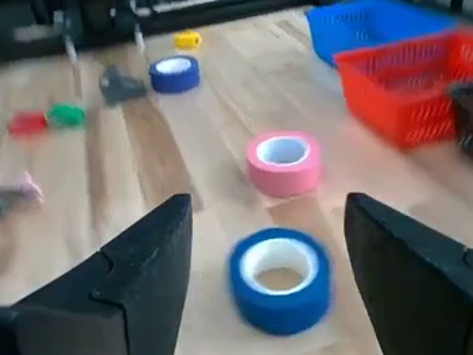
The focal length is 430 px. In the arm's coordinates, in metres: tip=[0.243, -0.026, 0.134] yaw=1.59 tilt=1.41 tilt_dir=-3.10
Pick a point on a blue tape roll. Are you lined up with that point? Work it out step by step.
Blue tape roll: pixel (279, 277)
Spot straight below the gripper: below the image
Error right in the image ≈ -0.005 m
Error up in the image ≈ 0.112 m
Image right, in the arm's axes = (cos(yaw), sin(yaw)) = (cos(1.59), sin(1.59)) = (-0.019, 1.000)
Image up, in the arm's axes = (-sin(yaw), cos(yaw)) = (-1.000, -0.019)
Move = error right × image right + error up × image up = -0.005 × (-0.019, 1.000) + 0.112 × (-1.000, -0.019) = (-0.112, -0.007) m
New position = tip + move = (0.243, -0.026) + (-0.112, -0.007) = (0.131, -0.033) m
Distance to move = √((-0.112)² + (-0.007)²) = 0.112 m
Lined up (within 0.02 m)? 0.112 ≥ 0.02, so no
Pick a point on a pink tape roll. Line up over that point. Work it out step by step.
Pink tape roll: pixel (286, 164)
Spot straight below the gripper: below the image
Error right in the image ≈ 0.012 m
Error up in the image ≈ 0.221 m
Image right, in the arm's axes = (cos(yaw), sin(yaw)) = (cos(1.59), sin(1.59)) = (-0.019, 1.000)
Image up, in the arm's axes = (-sin(yaw), cos(yaw)) = (-1.000, -0.019)
Move = error right × image right + error up × image up = 0.012 × (-0.019, 1.000) + 0.221 × (-1.000, -0.019) = (-0.221, 0.008) m
New position = tip + move = (0.243, -0.026) + (-0.221, 0.008) = (0.022, -0.018) m
Distance to move = √((-0.221)² + 0.008²) = 0.221 m
Lined up before moving (within 0.02 m)? 0.221 ≥ 0.02, so no
